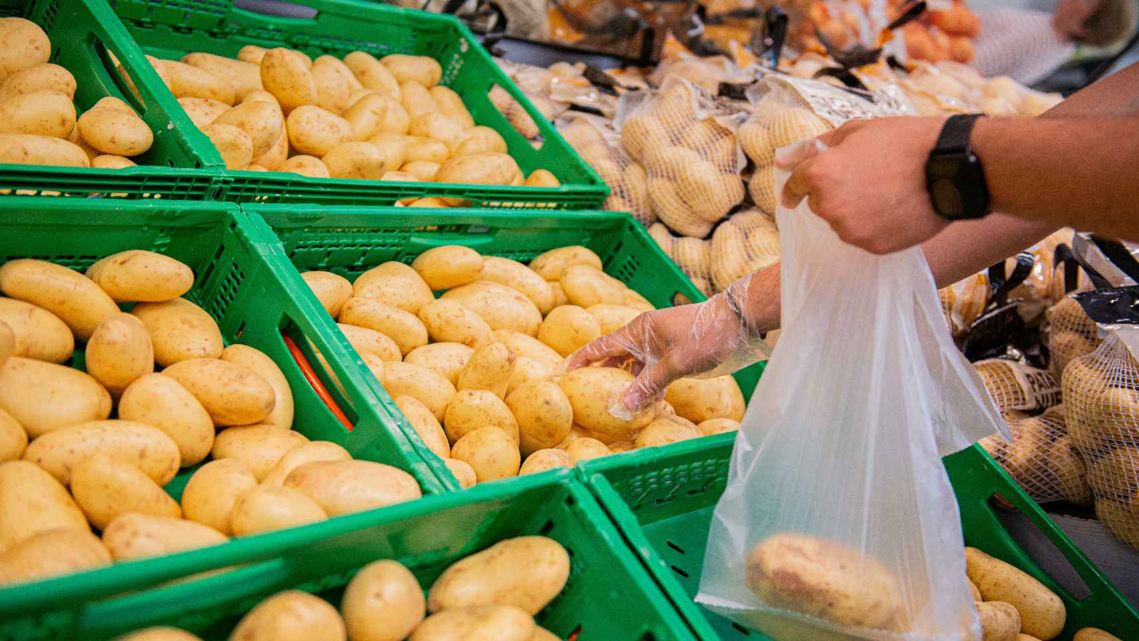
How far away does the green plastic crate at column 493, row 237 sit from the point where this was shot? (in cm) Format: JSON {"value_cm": 113.1}
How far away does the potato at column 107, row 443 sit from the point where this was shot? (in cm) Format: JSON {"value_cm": 69.5}
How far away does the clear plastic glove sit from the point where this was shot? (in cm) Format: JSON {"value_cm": 92.5}
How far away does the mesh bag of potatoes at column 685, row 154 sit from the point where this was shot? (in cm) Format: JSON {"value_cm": 133.0}
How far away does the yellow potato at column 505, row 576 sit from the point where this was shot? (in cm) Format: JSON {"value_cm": 69.5}
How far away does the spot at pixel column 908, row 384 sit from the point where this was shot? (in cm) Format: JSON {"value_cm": 72.3}
